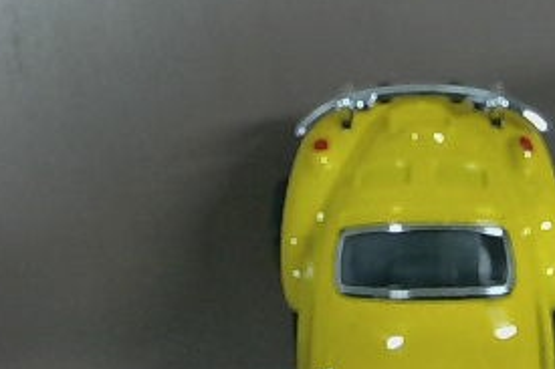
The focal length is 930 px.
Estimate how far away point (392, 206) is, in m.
0.14
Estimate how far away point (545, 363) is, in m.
0.14
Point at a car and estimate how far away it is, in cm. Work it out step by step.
Location: (422, 257)
Edges: (297, 334), (553, 334)
Apparent span = 553 − 297 = 256 px
Actual span ≈ 3.8 cm
Depth = focal length × actual span / apparent span = 930 × 3.8 / 256 = 13.8 cm
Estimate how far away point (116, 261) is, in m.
0.19
